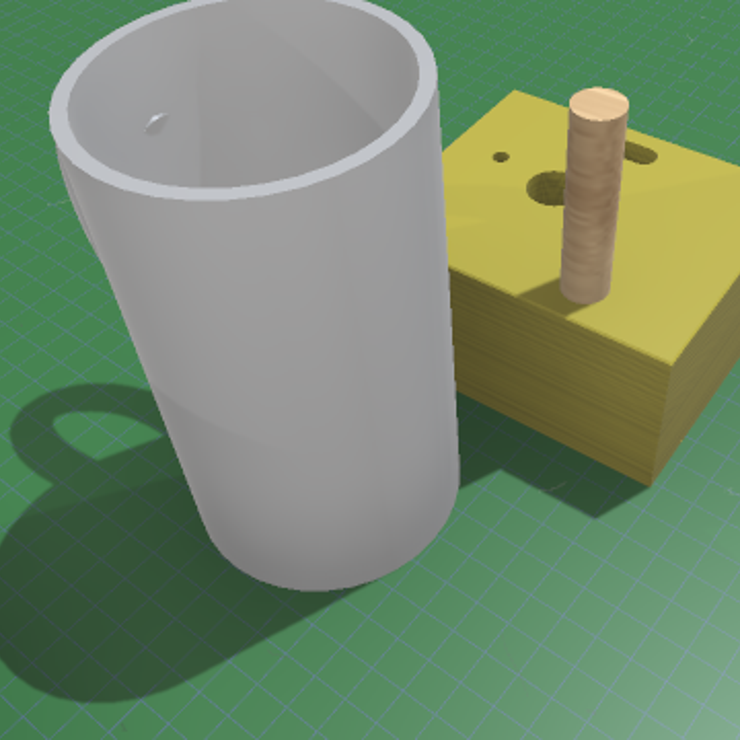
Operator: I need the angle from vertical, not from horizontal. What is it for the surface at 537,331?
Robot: ~0°
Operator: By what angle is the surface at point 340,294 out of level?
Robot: ~90°
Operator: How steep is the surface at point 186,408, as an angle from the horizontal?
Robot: ~90°
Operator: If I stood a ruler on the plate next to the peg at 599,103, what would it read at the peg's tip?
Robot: ~2 inches
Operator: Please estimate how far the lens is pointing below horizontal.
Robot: ~47°
